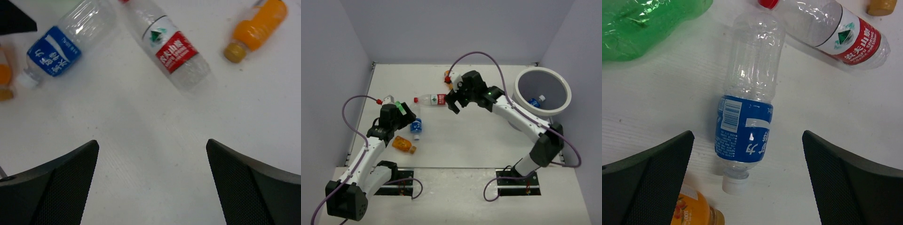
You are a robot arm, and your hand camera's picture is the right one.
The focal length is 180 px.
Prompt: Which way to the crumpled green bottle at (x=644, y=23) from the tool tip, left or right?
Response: left

